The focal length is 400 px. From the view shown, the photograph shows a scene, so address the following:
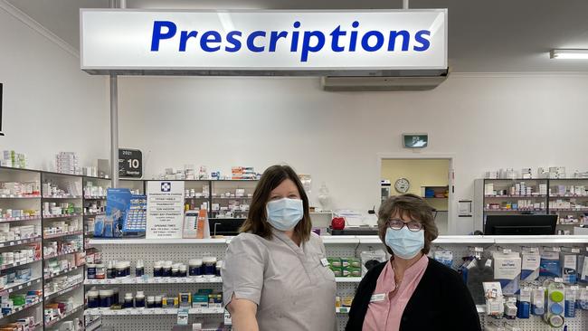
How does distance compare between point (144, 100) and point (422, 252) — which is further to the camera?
point (144, 100)

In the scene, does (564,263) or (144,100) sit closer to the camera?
(564,263)

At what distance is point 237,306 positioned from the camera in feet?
4.64

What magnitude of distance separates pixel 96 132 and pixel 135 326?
17.5ft

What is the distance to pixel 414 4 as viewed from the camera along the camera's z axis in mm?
5066

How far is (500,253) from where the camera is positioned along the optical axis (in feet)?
9.52

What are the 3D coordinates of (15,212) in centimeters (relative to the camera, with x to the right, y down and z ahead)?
(-325, 55, 469)

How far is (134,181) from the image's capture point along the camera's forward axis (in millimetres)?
7887

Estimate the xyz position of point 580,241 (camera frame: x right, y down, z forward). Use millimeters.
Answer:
(2145, 566, 3010)

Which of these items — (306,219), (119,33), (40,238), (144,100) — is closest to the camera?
(306,219)

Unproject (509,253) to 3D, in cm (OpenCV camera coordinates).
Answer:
(155, 63, 289)

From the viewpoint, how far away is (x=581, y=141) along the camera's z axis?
26.3ft

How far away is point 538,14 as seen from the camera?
536 cm

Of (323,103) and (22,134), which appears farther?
(323,103)

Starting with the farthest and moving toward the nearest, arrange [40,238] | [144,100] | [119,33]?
[144,100]
[40,238]
[119,33]

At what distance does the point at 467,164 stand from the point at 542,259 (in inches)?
213

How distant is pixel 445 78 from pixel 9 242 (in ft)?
23.4

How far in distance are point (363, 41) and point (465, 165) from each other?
6.23 m

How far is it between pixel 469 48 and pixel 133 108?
6.23 metres

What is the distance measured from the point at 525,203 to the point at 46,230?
26.8 ft

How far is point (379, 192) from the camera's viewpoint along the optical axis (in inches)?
313

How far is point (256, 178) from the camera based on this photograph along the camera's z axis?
297 inches

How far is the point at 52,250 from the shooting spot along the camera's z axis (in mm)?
5406
